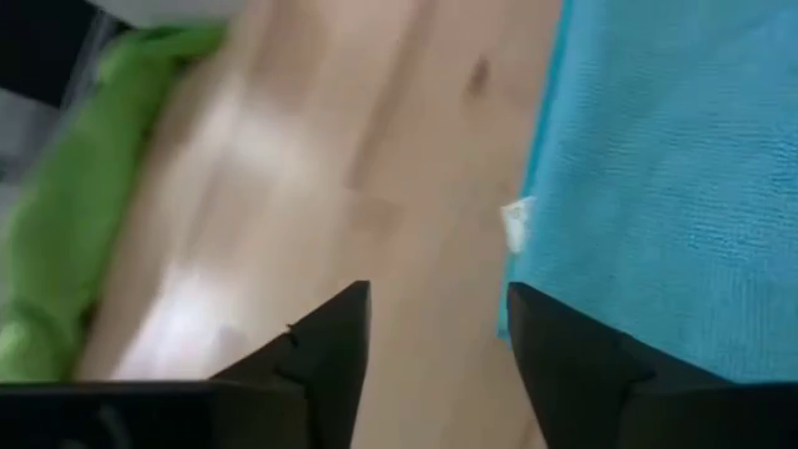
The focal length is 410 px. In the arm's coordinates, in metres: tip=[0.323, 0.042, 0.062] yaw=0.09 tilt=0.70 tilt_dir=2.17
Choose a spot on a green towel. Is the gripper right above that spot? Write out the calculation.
Green towel: at (56, 237)
Going straight down, the gripper lands at: (486, 309)
Gap right in the picture: about -0.268 m
Gap up in the picture: about 0.048 m
Picture right, in the arm's axes = (cos(yaw), sin(yaw)) = (cos(0.09), sin(0.09)) = (0.996, 0.090)
Picture up, in the arm's axes = (-sin(yaw), cos(yaw)) = (-0.090, 0.996)
Move = gap right * picture right + gap up * picture up = -0.268 * (0.996, 0.090) + 0.048 * (-0.090, 0.996) = (-0.271, 0.024) m
Target = tip + move = (0.323, 0.042) + (-0.271, 0.024) = (0.052, 0.066) m
Distance to move = sqrt((-0.271)^2 + 0.024^2) = 0.272 m
Lined up (within 0.02 m)? 0.272 >= 0.02, so no
